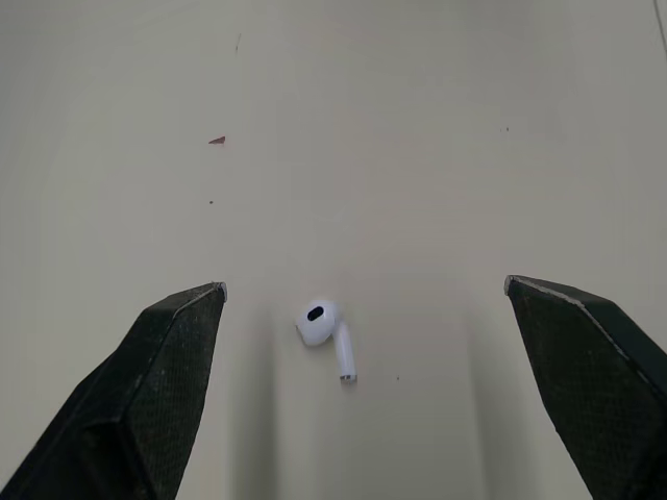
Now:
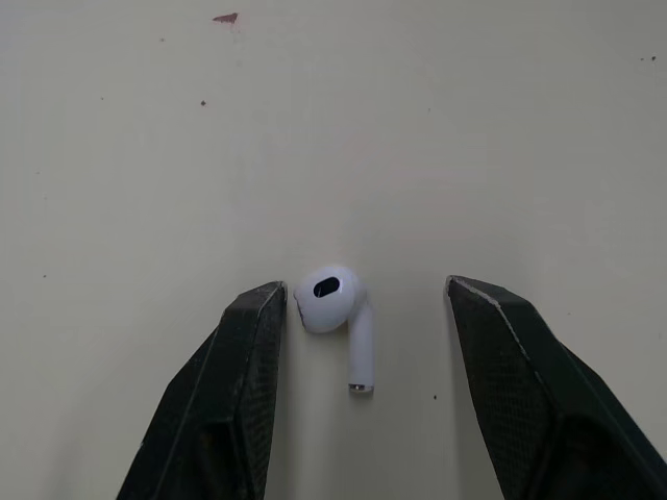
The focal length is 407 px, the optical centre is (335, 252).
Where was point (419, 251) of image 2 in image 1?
[383, 288]
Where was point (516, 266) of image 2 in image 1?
[448, 287]
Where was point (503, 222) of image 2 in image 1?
[435, 259]
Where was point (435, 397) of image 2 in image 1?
[408, 384]
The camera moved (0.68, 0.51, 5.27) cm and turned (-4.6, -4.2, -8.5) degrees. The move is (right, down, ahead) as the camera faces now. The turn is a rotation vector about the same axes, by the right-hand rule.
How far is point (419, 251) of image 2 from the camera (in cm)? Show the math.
In image 1: (383, 288)
Lens distortion: small
Without the rotation = (383, 288) rotated by (4.6, 4.2, 8.5) degrees = (410, 265)
Shift in y = 265 - 251 = 14 px
Pixels from centre = 265 - 252 = 13 px
Depth = (focal length · move down - pixels from centre · move ahead) / shift = (407 · 0.51 - 13 · 5.27) / 14 = (207.57 - 68.51) / 14 = 139.06 / 14 = 9.9 cm
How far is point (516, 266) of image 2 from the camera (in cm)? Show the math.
In image 1: (448, 287)
Lens distortion: small
Without the rotation = (448, 287) rotated by (4.6, 4.2, 8.5) degrees = (476, 274)
Shift in x = 476 - 516 = -40 px
Pixels from centre = 476 - 335 = 141 px
Depth = (focal length · move right - pixels from centre · move ahead) / shift = (407 · 0.68 - 141 · 5.27) / (-40) = (276.76 - 743.07) / (-40) = -466.31 / (-40) = 11.7 cm
